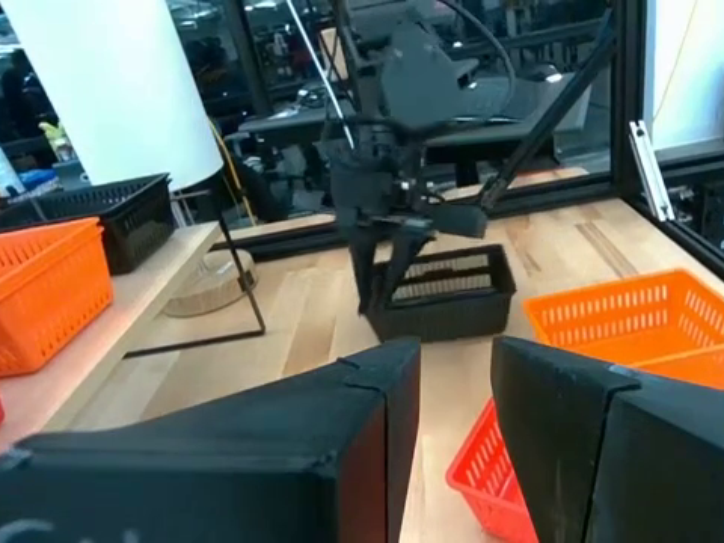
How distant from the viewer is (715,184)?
664mm

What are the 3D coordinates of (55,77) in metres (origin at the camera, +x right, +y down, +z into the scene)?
(-0.327, -0.208, 0.558)

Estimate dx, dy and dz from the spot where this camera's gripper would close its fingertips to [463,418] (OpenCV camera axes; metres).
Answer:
(0.064, 0.103, 0.293)

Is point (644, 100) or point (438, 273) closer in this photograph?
point (438, 273)

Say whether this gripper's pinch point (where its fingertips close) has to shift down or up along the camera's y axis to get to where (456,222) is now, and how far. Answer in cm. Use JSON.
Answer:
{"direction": "up", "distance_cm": 6.8}

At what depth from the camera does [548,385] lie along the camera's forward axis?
7.6cm

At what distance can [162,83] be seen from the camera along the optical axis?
583mm

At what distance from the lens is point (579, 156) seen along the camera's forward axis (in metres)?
0.790

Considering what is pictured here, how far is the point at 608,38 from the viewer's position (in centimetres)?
60.9

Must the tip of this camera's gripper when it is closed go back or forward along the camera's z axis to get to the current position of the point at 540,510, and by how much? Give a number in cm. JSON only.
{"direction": "back", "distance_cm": 2.9}

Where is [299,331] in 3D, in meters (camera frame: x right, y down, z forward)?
(-0.071, 0.070, 0.582)

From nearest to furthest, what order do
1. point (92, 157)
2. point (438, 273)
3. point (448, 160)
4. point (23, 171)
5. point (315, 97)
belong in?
point (438, 273) → point (92, 157) → point (448, 160) → point (315, 97) → point (23, 171)

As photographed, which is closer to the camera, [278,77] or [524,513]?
[524,513]

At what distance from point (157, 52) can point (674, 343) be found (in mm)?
618

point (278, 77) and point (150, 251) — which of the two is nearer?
point (150, 251)

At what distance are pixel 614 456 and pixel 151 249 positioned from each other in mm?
467

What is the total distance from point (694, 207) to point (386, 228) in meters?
0.533

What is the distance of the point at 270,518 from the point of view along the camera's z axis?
34 millimetres

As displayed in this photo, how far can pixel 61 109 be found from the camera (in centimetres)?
57.9

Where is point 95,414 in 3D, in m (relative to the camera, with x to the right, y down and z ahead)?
(-0.273, 0.148, 0.531)

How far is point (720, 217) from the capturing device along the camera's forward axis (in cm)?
68.2

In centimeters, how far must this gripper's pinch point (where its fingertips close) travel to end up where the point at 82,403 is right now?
27.6

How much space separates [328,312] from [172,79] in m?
0.328

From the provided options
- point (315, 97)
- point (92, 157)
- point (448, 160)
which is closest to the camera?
point (92, 157)

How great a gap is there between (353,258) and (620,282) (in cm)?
25.3

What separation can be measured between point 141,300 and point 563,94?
1.921 feet

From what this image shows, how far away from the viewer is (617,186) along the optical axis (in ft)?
2.279
